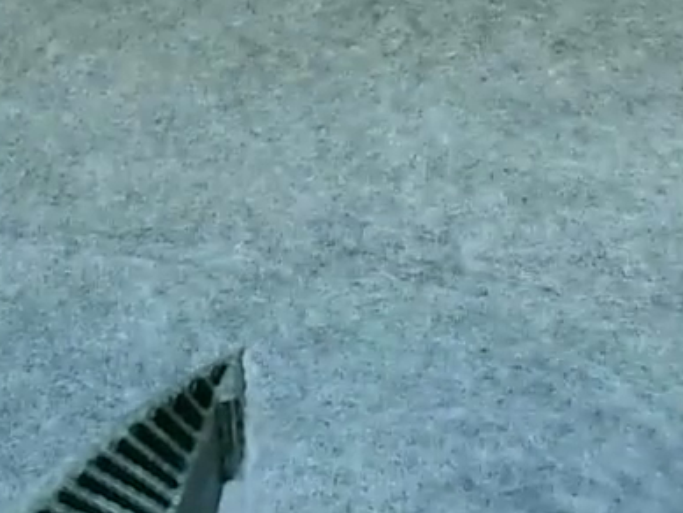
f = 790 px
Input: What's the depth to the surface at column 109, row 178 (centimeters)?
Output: Approximately 26.6 centimeters.
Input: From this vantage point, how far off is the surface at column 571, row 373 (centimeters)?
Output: About 22.2 centimeters from the camera.
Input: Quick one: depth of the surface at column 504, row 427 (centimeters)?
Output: Depth: 21.6 centimeters.
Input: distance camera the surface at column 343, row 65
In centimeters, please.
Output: Depth: 28.1 centimeters.
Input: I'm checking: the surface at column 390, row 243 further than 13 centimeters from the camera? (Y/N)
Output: Y
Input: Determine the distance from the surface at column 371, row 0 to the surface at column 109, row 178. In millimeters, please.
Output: Roughly 116 millimeters.
